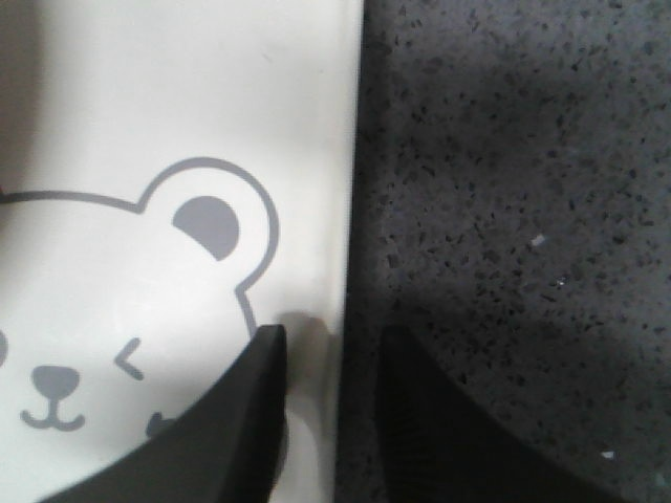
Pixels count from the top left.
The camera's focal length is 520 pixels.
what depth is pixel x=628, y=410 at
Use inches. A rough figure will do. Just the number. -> 5
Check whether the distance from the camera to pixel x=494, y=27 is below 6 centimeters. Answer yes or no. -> no
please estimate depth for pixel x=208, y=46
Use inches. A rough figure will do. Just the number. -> 5
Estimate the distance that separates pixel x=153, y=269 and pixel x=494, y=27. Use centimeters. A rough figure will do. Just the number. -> 10
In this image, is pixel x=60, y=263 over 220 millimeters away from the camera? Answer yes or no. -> no
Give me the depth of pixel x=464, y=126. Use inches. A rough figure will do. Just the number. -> 5
